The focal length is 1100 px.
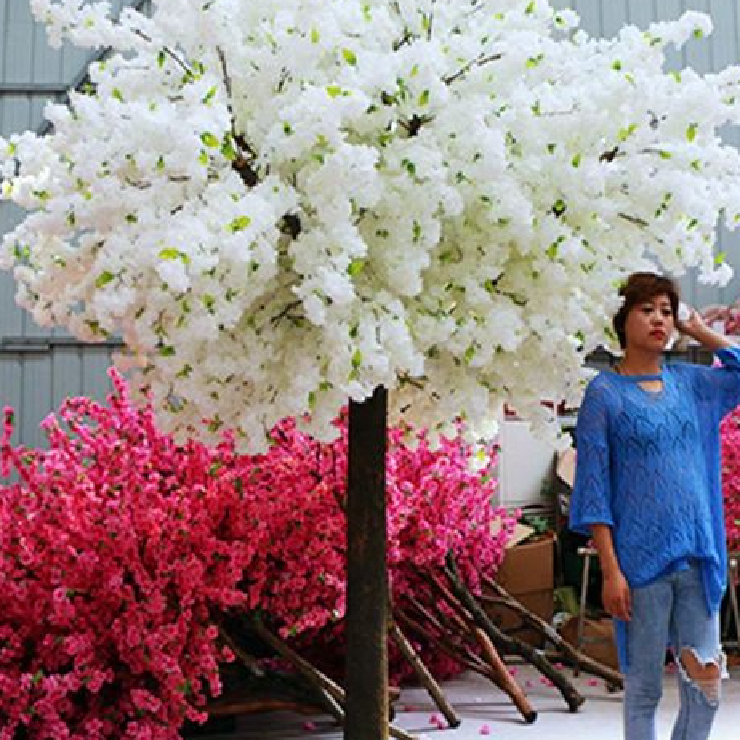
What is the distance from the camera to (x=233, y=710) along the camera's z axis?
3322 millimetres

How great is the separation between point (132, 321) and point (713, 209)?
120 cm

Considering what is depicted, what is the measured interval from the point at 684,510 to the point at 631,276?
51cm

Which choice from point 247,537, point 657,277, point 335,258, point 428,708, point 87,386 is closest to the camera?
point 335,258

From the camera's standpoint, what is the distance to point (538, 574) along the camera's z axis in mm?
4623

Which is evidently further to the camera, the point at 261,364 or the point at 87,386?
the point at 87,386

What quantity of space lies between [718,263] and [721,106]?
330mm

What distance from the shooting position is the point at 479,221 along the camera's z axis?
219cm

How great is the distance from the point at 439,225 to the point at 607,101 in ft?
1.41

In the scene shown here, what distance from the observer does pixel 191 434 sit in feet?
7.82

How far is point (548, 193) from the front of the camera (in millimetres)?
2221

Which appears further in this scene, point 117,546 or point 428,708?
point 428,708

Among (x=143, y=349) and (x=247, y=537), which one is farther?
(x=247, y=537)

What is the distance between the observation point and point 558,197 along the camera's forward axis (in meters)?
2.22

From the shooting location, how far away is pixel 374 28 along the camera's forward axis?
2201mm

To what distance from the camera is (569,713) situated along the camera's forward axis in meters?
3.71

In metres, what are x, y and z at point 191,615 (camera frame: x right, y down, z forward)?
(-0.46, 0.63, 2.84)

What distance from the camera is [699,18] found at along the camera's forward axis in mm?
2303

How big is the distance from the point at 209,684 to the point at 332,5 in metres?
1.87

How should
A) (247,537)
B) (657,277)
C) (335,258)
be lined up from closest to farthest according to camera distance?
1. (335,258)
2. (657,277)
3. (247,537)

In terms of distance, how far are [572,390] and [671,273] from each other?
1.12 feet

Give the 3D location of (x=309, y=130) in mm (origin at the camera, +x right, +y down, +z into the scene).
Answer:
(-111, -441, 2009)

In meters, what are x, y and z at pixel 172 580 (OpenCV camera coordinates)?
(-0.51, 0.55, 2.87)
